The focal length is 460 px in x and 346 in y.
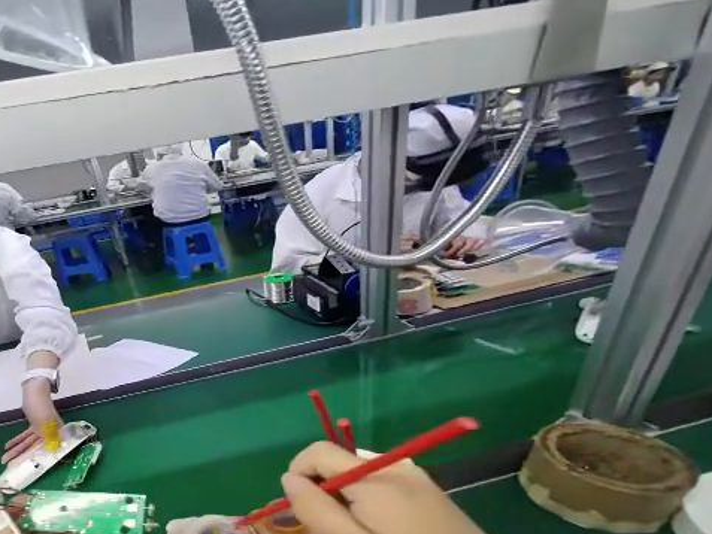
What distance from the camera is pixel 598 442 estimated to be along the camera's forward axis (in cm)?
53.4

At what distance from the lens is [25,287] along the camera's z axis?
72.4cm

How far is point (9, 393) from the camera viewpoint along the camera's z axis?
0.61 metres

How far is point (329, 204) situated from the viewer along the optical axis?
135.9cm

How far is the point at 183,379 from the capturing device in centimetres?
69.4

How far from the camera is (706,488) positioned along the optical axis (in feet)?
1.65

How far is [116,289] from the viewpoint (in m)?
4.31

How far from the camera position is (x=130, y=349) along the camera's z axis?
786 mm

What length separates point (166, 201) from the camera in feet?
12.15
